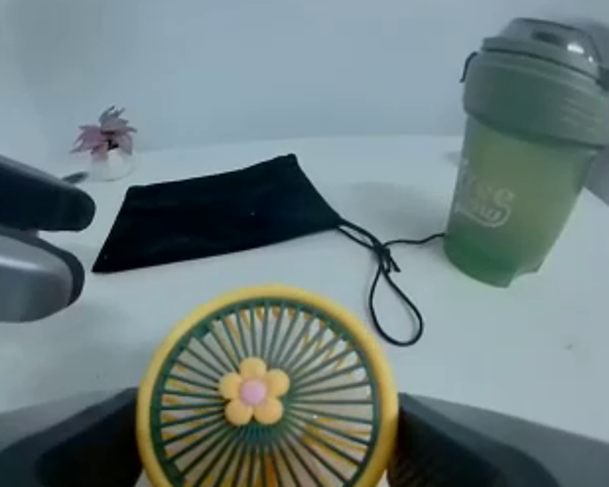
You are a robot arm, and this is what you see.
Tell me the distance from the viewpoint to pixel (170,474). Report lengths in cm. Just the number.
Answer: 5.9
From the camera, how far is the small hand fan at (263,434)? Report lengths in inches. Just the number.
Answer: 2.6
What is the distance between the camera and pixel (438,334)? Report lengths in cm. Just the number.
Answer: 15.7
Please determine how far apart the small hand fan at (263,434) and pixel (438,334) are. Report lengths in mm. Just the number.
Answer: 124
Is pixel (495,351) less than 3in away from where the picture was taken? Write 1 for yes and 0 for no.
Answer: 0
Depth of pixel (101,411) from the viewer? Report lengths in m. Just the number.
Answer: 0.056
